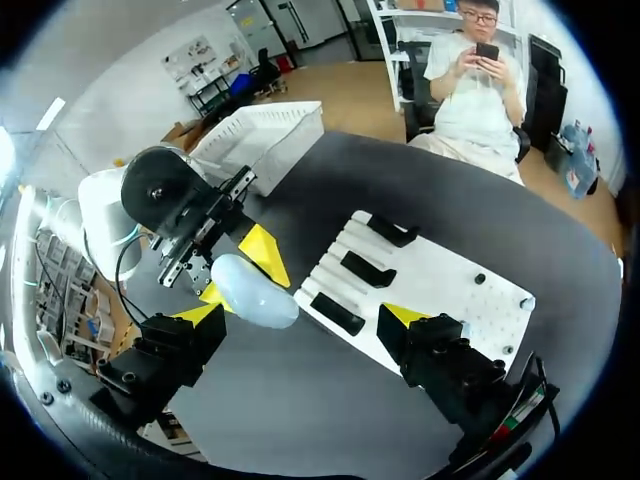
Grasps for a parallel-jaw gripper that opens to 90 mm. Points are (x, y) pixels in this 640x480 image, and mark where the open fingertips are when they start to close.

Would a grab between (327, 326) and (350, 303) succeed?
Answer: Yes

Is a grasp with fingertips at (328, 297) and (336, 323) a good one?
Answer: No

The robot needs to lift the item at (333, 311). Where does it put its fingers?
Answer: [[329, 330], [351, 301]]

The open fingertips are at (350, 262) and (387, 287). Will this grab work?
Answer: No

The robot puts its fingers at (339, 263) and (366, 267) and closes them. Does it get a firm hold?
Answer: No

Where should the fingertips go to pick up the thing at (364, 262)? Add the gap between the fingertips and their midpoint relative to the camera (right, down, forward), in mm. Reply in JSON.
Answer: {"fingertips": [[359, 290], [378, 260]], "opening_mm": 43, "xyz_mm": [72, 50, 242]}

